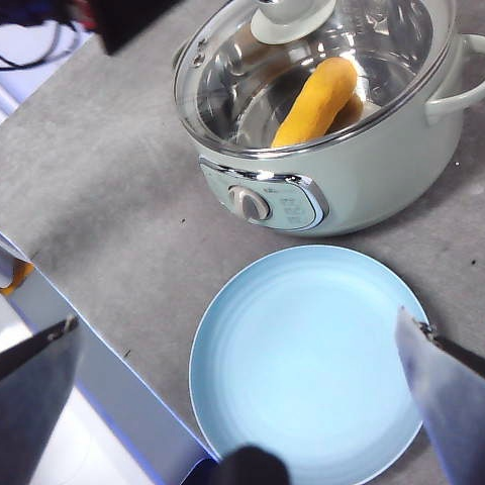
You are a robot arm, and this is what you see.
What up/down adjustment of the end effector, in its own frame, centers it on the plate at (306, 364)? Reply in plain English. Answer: Move the gripper 161 mm down.
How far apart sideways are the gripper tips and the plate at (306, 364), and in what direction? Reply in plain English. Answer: I'd say 53 mm right.
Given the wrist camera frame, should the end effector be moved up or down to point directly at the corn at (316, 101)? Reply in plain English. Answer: Up, in its own frame.
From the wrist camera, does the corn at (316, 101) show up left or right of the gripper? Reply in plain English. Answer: I'd say right.
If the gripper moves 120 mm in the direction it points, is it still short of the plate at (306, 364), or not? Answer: Yes
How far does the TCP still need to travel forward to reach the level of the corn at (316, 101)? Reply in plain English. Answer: Something like 327 mm.
